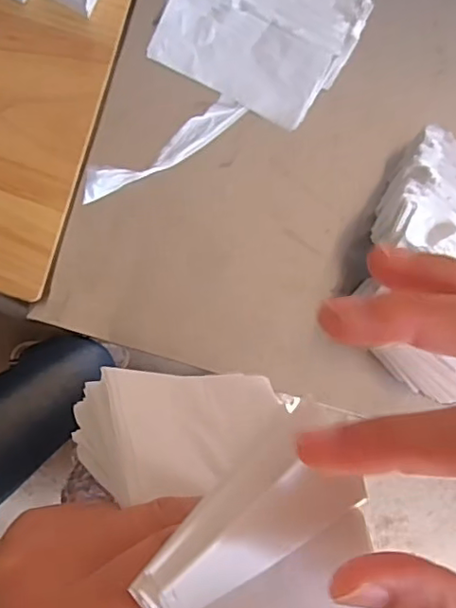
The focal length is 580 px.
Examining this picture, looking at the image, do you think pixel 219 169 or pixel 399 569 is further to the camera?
pixel 219 169

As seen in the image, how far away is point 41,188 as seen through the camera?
0.837 metres

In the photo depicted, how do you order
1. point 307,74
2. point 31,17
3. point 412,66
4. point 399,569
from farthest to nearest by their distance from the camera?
point 412,66, point 307,74, point 31,17, point 399,569

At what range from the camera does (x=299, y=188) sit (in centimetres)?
97.7

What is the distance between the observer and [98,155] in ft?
3.051

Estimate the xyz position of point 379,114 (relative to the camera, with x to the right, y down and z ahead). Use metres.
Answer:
(0.255, -0.318, 1.044)

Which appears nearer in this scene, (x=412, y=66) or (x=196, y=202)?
(x=196, y=202)

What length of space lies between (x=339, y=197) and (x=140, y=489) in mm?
881

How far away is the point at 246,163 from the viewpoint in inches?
37.45

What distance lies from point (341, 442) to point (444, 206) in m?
0.850

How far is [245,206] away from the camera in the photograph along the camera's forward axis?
958 millimetres

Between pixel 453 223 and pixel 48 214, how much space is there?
0.603 meters

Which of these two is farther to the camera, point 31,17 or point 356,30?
point 356,30

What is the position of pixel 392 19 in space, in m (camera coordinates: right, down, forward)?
(0.274, -0.477, 1.057)

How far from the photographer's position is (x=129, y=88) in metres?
0.940

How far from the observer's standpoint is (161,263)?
0.943 meters

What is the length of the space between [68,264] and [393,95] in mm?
623

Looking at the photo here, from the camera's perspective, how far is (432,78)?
107.3 centimetres

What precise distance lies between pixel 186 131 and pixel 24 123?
0.801ft

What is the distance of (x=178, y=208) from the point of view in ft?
3.102

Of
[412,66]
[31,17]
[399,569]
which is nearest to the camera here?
[399,569]

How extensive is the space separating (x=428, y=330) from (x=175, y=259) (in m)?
0.814

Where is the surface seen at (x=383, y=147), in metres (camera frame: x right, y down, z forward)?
(0.264, -0.264, 1.049)
